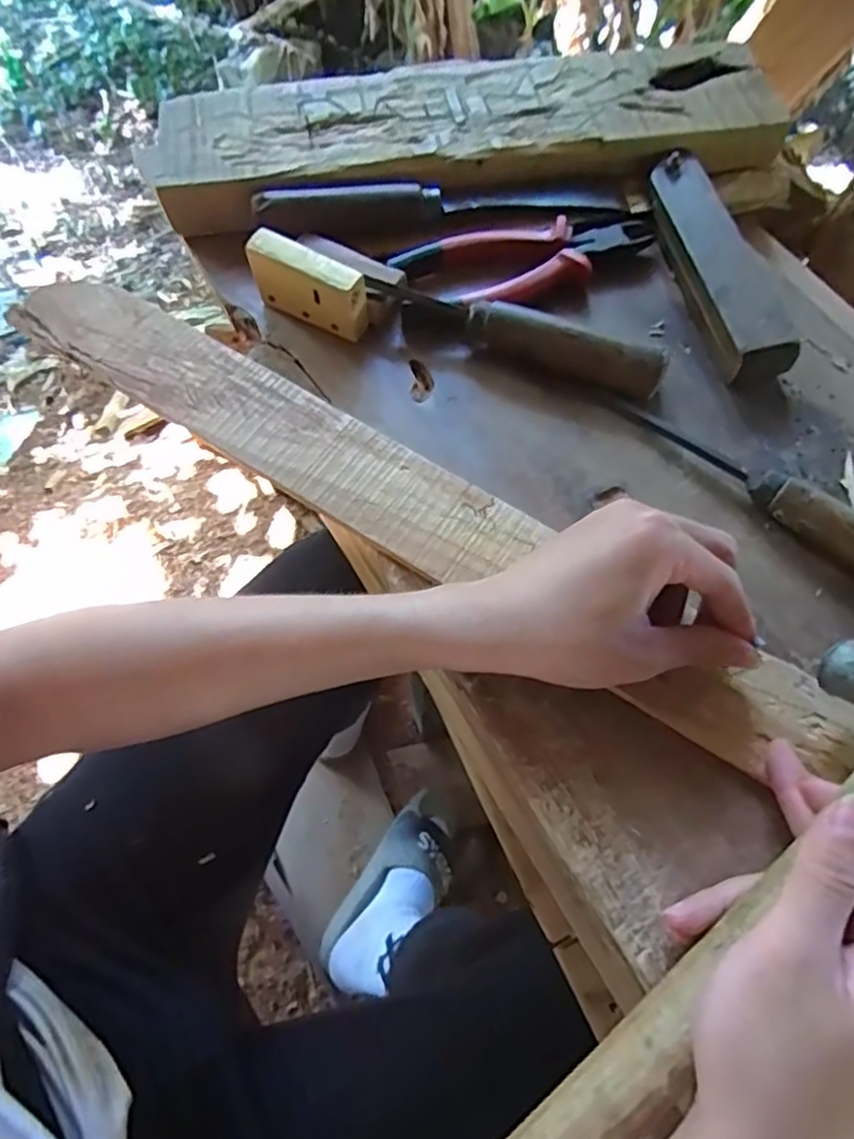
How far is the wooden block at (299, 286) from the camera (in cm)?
41.5
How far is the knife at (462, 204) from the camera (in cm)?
45.3
